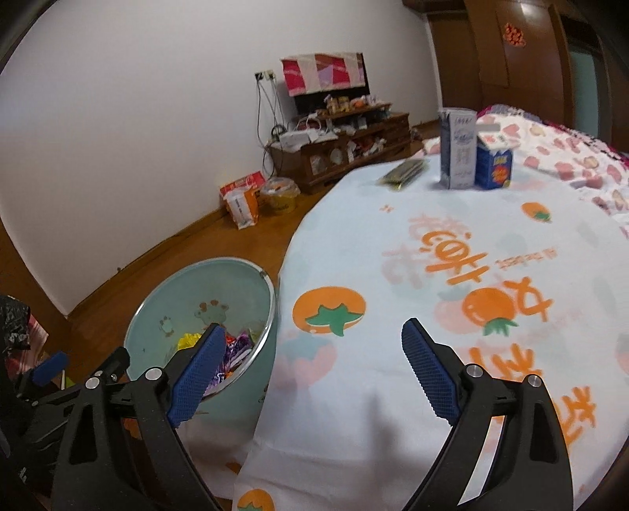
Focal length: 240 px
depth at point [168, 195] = 1614 millimetres.
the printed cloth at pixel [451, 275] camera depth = 214 millimetres.
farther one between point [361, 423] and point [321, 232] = Point [321, 232].
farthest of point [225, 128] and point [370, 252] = Point [225, 128].
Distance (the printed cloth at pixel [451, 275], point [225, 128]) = 1953 millimetres.
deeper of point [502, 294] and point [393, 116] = Point [393, 116].
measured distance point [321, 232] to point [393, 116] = 2354 millimetres.
